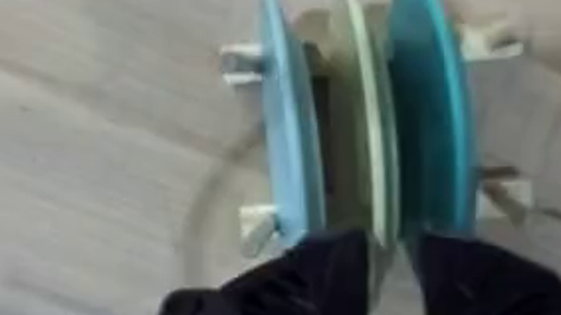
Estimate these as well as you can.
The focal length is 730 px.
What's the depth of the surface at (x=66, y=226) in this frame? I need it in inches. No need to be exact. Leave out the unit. 13
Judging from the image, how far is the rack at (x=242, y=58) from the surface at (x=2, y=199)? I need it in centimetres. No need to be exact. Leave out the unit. 13
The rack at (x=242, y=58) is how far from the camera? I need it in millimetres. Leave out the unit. 304
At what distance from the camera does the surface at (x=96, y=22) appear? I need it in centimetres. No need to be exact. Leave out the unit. 33
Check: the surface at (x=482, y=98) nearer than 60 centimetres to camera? yes
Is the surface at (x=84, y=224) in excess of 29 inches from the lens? no
